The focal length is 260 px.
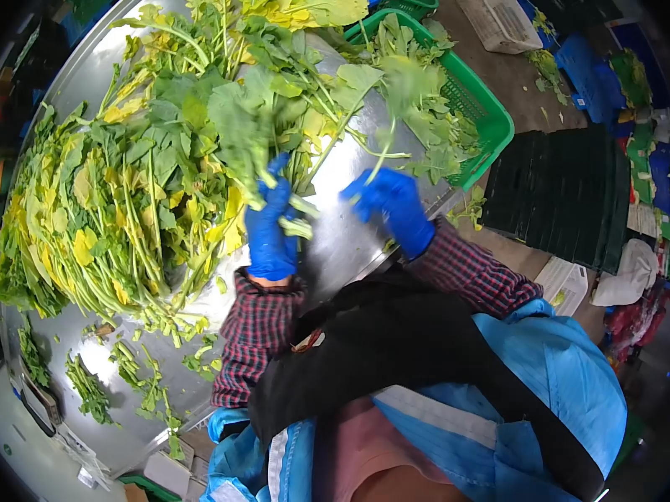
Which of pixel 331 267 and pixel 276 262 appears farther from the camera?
pixel 331 267

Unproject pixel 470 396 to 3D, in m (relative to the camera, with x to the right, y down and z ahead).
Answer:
(0.096, 0.103, 0.143)

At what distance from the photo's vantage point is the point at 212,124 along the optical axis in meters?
0.357

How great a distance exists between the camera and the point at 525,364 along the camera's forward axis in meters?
0.138

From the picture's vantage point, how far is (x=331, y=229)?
492mm

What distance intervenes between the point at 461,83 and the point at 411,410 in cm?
93.7

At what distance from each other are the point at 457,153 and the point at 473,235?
0.785 meters

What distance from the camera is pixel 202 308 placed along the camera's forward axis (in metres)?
0.489

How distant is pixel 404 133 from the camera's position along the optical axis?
1.546ft

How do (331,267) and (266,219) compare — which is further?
(331,267)

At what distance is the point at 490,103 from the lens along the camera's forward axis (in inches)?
24.38

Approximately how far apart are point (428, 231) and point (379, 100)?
32.2cm

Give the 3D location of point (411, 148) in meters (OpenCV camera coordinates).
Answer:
(0.152, -0.206, 0.475)

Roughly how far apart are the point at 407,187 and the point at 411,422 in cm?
24.2

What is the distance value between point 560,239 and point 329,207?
3.244ft

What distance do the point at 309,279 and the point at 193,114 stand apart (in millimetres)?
384

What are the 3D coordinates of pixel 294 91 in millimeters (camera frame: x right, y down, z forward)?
(-72, -276, 381)

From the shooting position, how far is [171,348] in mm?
506

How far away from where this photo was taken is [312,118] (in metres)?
0.432

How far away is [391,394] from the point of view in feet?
0.496
